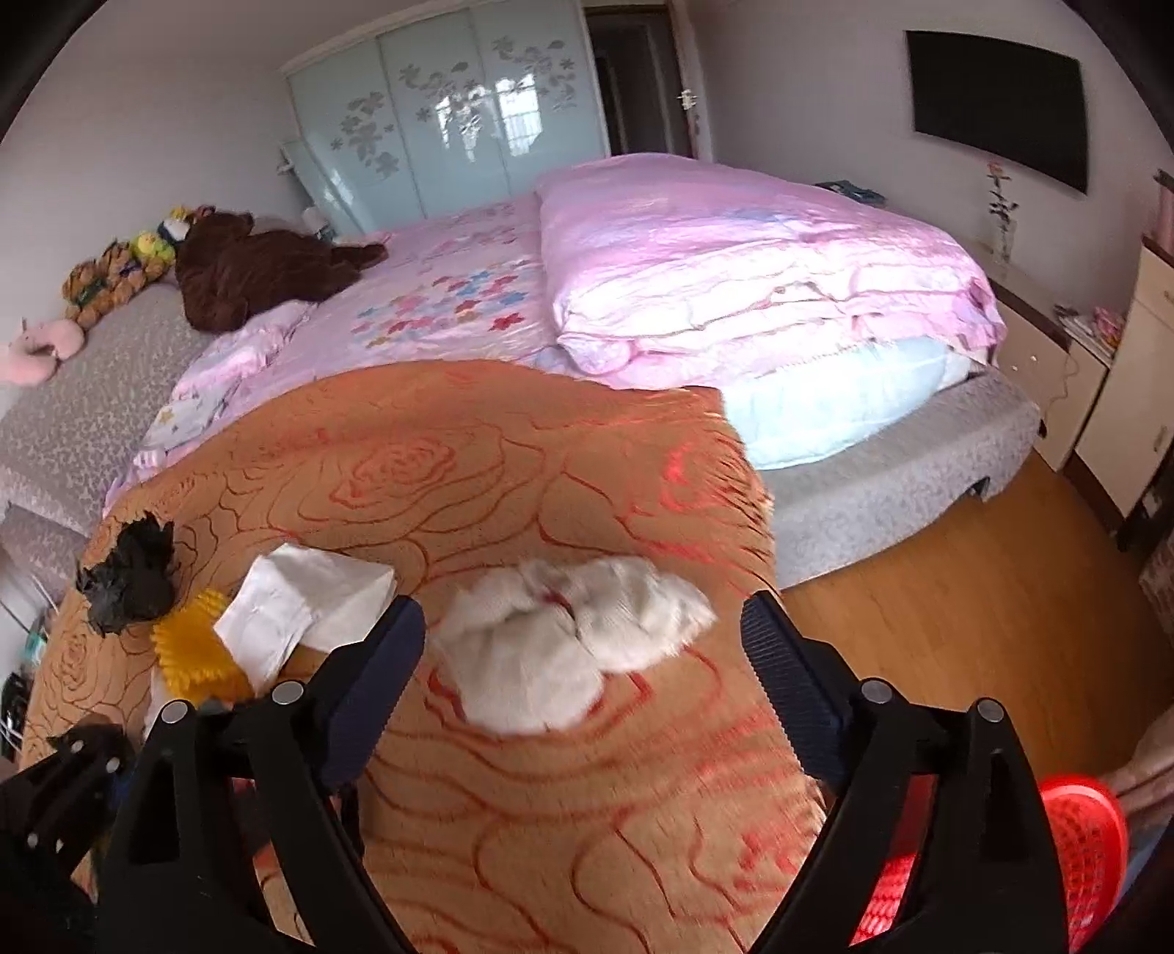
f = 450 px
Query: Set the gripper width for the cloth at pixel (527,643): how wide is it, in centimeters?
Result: About 4.5 cm.
